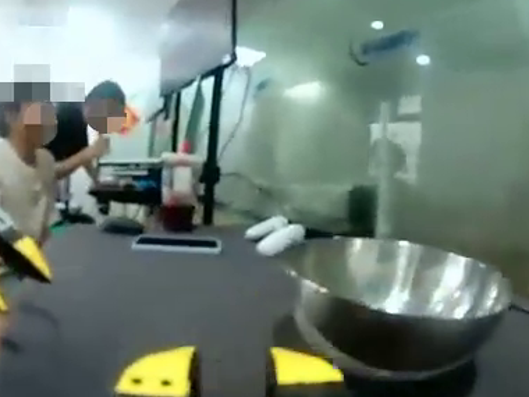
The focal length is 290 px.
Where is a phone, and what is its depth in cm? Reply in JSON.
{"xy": [148, 241], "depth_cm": 55.2}
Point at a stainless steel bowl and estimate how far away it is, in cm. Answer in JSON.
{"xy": [446, 297], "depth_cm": 22.0}
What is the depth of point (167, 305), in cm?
31.6
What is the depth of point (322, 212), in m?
0.891
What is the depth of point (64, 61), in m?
2.369
